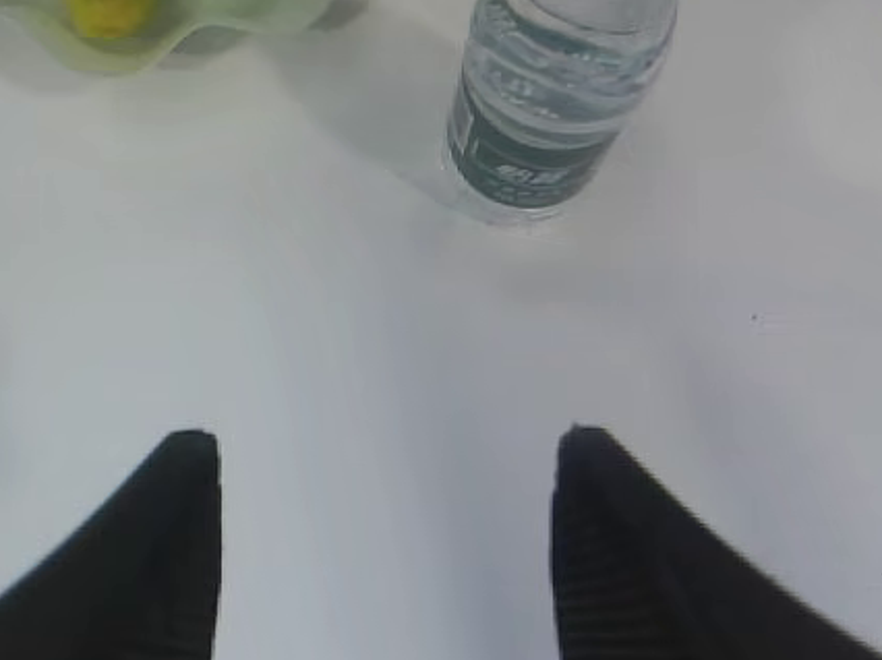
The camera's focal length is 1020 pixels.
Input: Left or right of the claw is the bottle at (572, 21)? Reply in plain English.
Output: Compared with the jaws, the bottle at (572, 21) is off to the right.
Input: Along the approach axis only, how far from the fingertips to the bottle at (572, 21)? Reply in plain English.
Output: Only counting the approach direction, the bottle at (572, 21) is forward of the fingertip plane by 17.4 cm.
